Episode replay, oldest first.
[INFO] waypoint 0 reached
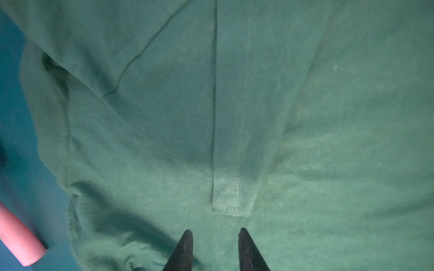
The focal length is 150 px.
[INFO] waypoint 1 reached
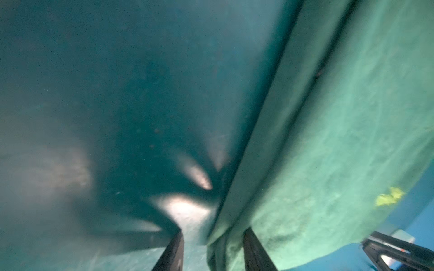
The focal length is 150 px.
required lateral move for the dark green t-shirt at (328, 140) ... Right
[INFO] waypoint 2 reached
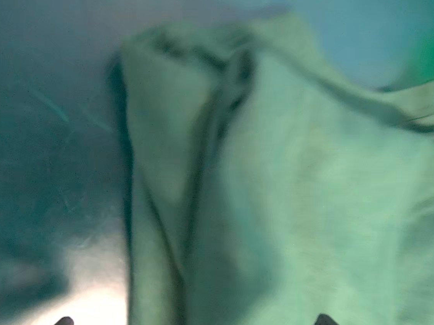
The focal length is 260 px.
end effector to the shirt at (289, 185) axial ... 1.9 inches
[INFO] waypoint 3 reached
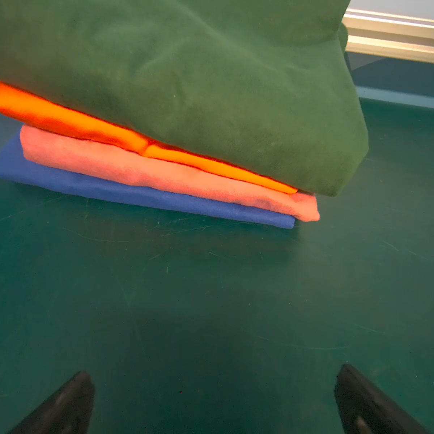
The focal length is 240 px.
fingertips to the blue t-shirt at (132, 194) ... 5.4 inches
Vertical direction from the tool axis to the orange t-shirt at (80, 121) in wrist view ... Up
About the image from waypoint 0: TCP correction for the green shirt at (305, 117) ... Right 2.7 inches; up 2.1 inches
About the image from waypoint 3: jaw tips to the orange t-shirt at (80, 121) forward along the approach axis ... 4.3 inches
